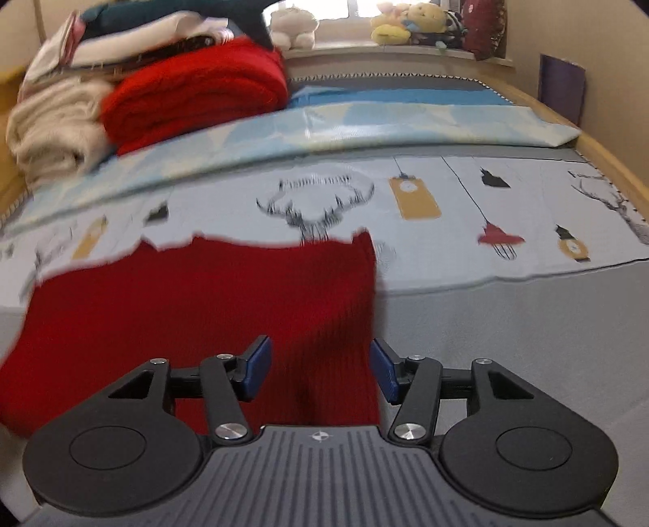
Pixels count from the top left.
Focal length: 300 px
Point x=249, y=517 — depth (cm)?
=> ~3.5 centimetres
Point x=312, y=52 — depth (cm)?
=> ~98.2 centimetres
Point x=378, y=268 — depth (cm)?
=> ~35.0 centimetres
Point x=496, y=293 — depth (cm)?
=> ~30.3 centimetres
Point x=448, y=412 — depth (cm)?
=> ~21.8 centimetres
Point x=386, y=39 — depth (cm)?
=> ~94.0 centimetres
